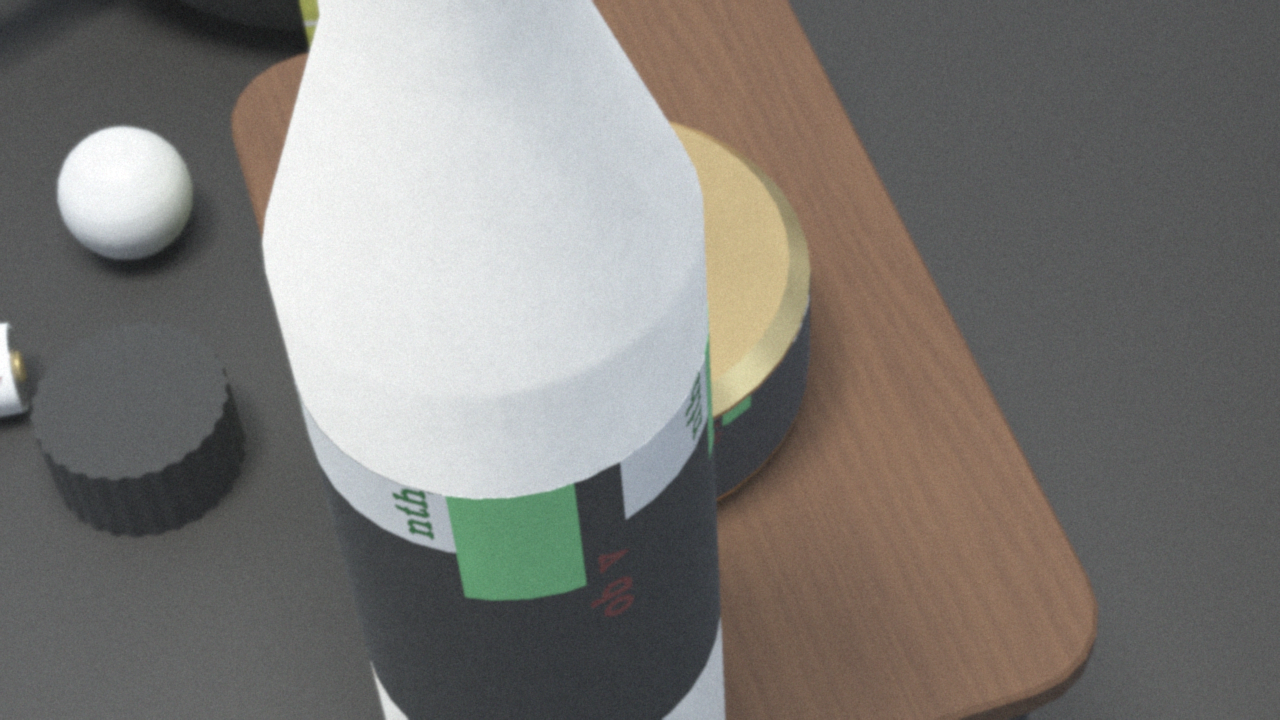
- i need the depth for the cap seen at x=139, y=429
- roughly 651 millimetres
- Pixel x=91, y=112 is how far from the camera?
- roughly 767 millimetres
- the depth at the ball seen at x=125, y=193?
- roughly 697 millimetres
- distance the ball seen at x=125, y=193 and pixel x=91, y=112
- roughly 81 millimetres
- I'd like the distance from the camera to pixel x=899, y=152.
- roughly 738 millimetres
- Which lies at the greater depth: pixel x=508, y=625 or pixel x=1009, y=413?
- pixel x=1009, y=413
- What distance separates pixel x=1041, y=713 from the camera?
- roughly 614 millimetres
